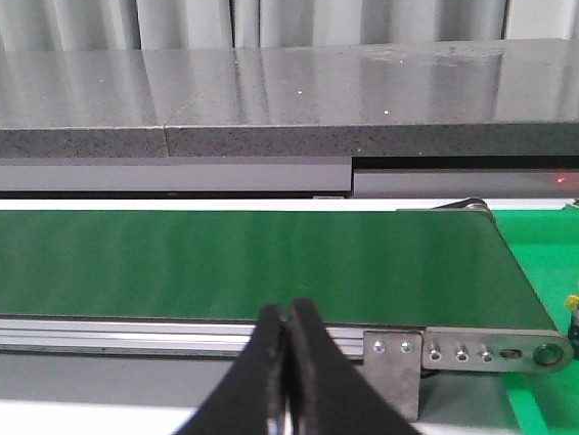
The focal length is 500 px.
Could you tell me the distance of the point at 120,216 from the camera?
43.8cm

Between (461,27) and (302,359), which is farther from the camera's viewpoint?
(461,27)

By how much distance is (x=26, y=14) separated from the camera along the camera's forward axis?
1.19 m

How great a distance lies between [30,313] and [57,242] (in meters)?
0.09

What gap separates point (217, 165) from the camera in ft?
2.02

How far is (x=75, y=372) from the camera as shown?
37.2 cm

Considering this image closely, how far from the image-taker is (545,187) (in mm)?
601

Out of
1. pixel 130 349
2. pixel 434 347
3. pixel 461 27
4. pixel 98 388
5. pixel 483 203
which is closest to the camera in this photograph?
pixel 434 347

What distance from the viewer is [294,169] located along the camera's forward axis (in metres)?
0.61

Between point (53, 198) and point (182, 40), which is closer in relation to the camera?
point (53, 198)

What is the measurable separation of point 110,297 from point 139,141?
12.12 inches

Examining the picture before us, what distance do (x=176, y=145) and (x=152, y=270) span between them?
27.0 centimetres

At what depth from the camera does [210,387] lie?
357 mm

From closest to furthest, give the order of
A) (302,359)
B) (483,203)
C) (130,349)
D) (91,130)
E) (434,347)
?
(302,359) < (434,347) < (130,349) < (483,203) < (91,130)

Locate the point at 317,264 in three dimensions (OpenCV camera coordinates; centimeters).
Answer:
(2.0, 3.4, 36.1)

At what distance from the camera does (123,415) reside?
337mm

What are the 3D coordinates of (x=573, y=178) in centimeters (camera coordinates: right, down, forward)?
(32.9, -4.5, 59.3)

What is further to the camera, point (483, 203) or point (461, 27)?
point (461, 27)

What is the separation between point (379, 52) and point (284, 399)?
1010mm

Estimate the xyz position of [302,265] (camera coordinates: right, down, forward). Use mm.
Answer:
(9, 34, 360)

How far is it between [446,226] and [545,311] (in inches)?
4.40

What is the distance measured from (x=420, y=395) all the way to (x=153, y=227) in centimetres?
24.0

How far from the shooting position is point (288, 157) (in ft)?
1.97
